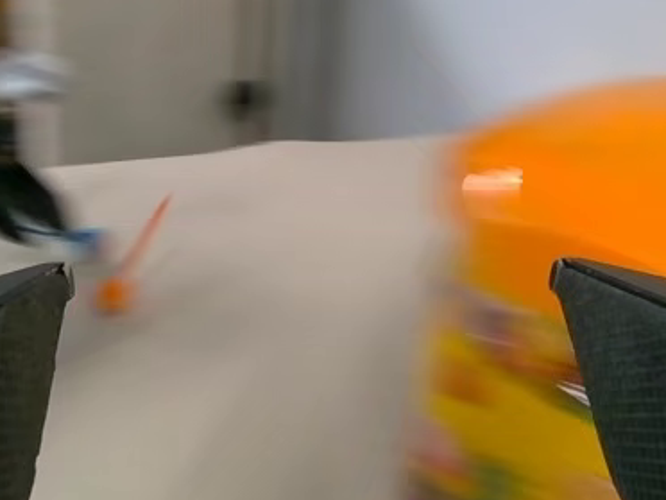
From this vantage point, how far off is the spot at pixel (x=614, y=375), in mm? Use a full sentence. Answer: The spot at pixel (x=614, y=375) lies at roughly 89mm from the camera.
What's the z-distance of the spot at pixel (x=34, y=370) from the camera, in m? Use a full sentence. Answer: The range from the camera to the spot at pixel (x=34, y=370) is 0.085m.
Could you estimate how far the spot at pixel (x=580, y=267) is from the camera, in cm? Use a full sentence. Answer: From the viewpoint of this photo, the spot at pixel (x=580, y=267) is 10.2cm away.
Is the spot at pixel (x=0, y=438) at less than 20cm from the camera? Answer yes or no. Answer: Yes.
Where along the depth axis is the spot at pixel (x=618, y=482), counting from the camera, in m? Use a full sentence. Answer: The z-distance from the camera to the spot at pixel (x=618, y=482) is 0.089m.
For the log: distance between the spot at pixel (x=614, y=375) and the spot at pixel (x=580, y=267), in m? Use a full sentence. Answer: The real-world distance between the spot at pixel (x=614, y=375) and the spot at pixel (x=580, y=267) is approximately 0.018m.
